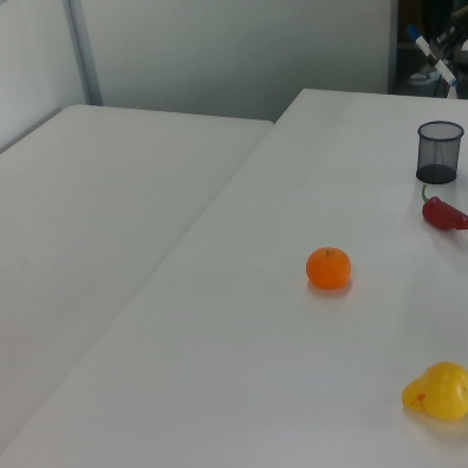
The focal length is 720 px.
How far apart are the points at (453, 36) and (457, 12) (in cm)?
4.2
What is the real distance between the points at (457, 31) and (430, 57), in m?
0.098
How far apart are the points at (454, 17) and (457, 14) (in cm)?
0.9
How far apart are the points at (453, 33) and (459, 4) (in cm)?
5.1
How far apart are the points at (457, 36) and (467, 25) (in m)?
0.044
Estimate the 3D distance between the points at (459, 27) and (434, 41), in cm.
4.7
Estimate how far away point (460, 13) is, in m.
1.236
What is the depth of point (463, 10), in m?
1.227
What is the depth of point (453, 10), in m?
1.250
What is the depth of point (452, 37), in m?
1.270
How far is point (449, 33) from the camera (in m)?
1.270
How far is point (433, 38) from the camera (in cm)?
127.3
